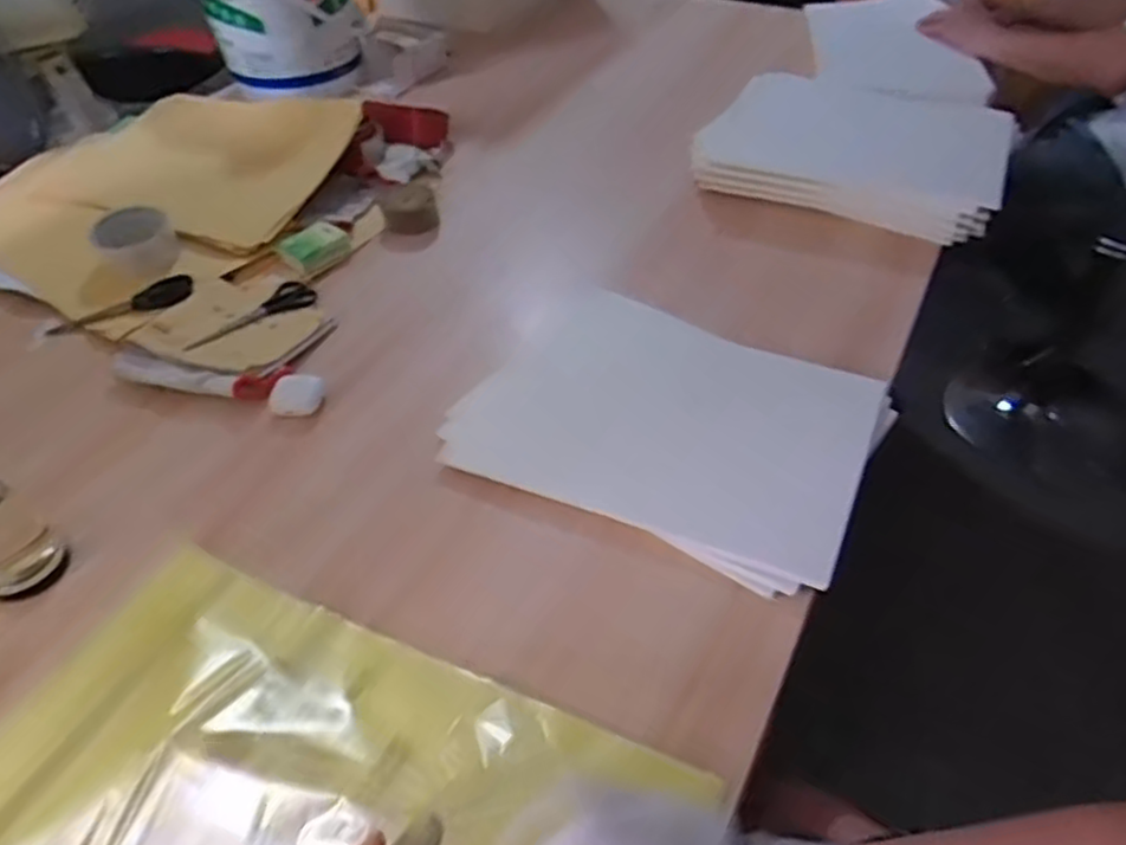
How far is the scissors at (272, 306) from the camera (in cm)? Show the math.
Opposite edges: (184, 348), (318, 299)
Real size across the line of sight ≈ 16.5 cm
Size in the image = √((318 − 184)² + (348 − 299)²) = 143 px
Focal length ≈ 800 px
Depth = focal length × real size ÷ size in the image = 800 × 16.5 ÷ 143 = 92.3 cm
